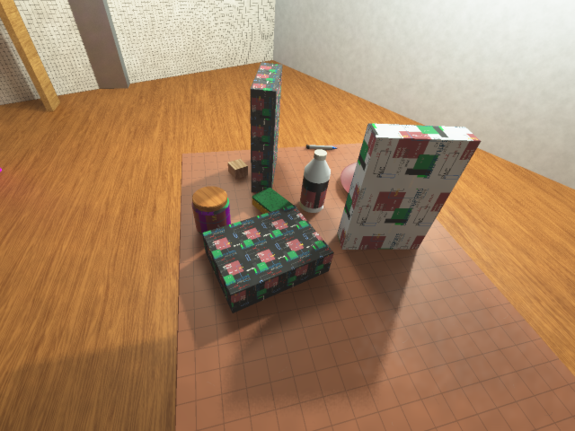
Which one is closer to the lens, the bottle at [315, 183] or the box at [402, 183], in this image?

Between the bottle at [315, 183] and the box at [402, 183], the one more in the foreground is the box.

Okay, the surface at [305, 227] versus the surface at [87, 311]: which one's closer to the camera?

Of the two, the surface at [305, 227] and the surface at [87, 311], the one nearest the camera is the surface at [305, 227].

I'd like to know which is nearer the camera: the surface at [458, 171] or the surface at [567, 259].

In the comparison between the surface at [458, 171] and the surface at [567, 259], the closer to the camera is the surface at [458, 171].

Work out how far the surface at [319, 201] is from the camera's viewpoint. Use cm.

In this image, the depth of the surface at [319, 201] is roughly 74.9 cm.

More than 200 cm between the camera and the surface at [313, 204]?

No

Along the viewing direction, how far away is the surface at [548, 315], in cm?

The surface at [548, 315] lies at roughly 134.2 cm from the camera.

